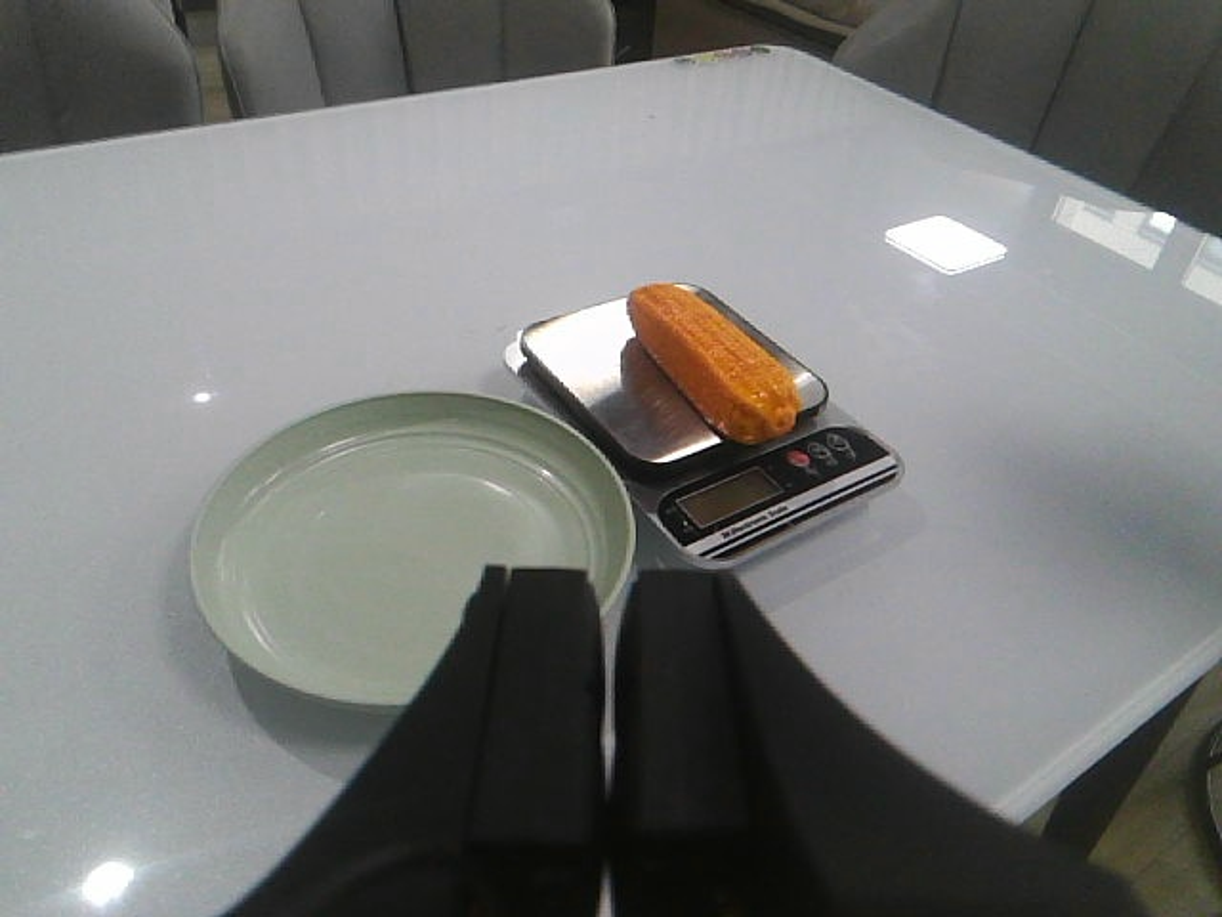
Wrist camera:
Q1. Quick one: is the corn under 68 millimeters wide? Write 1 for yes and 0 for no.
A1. 1

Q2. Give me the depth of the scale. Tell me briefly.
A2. The depth is 467 millimeters.

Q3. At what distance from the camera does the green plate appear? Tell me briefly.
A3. 445 millimeters or so.

